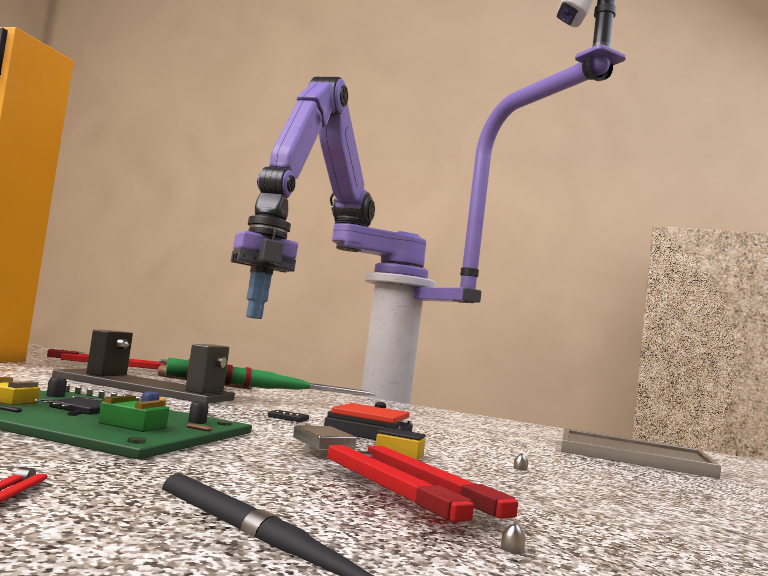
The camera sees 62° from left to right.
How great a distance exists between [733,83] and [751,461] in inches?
64.78

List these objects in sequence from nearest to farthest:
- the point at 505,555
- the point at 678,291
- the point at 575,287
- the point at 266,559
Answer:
the point at 266,559 < the point at 505,555 < the point at 678,291 < the point at 575,287

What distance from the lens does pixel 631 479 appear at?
74.8 centimetres

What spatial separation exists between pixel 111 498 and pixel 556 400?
2015 mm

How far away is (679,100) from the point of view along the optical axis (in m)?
2.251

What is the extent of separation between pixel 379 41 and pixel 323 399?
189.0 centimetres

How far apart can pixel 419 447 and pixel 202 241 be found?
2.242 m

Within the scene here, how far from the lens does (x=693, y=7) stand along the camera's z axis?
2268mm

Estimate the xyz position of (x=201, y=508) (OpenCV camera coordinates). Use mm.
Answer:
(-125, 151, 438)

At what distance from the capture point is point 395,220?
2511mm

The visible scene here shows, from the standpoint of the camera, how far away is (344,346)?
2520mm

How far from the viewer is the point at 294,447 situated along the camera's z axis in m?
0.690

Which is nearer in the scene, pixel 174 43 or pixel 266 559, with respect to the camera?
pixel 266 559

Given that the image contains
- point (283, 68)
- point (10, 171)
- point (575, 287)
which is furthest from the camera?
point (283, 68)

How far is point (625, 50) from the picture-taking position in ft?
7.615

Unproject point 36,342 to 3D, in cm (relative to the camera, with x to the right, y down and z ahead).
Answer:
(-160.3, 25.1, 295.6)

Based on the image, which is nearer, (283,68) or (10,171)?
(10,171)

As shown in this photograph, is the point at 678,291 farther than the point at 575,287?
No

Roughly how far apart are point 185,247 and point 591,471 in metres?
2.327

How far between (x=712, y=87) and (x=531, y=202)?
28.38 inches

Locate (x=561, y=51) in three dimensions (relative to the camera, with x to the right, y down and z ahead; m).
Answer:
(0.662, -0.881, 2.388)

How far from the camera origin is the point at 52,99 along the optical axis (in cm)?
114.8

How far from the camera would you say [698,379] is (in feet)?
6.553
